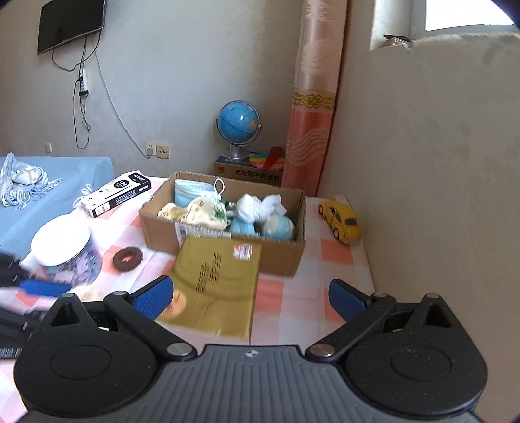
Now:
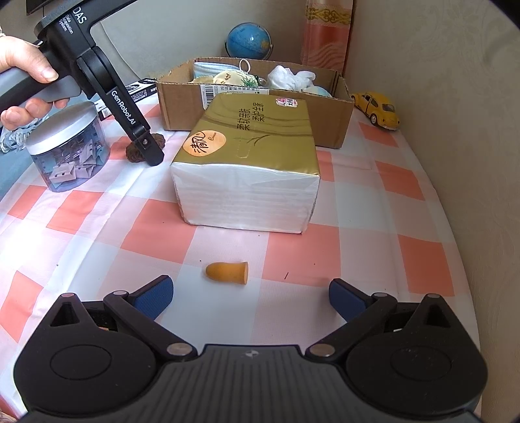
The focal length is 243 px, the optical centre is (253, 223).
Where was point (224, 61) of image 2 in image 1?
[202, 179]
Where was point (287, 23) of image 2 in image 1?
[276, 101]
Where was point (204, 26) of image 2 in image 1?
[199, 99]
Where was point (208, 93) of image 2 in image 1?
[181, 230]
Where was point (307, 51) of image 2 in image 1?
[291, 138]
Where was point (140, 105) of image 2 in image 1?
[128, 208]
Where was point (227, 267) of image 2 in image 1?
hidden
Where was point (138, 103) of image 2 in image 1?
[126, 204]
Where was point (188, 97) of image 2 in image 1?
[165, 229]
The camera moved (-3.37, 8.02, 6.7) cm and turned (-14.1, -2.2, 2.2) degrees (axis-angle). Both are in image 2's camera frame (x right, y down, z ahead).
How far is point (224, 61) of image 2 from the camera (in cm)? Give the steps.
Same point in image 1: (202, 179)
Lens distortion: too large to triangulate
Estimated depth ≈ 31.7 cm
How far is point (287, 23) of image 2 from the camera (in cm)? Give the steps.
Same point in image 1: (276, 101)
Lens distortion: too large to triangulate
Estimated depth ≈ 87.6 cm
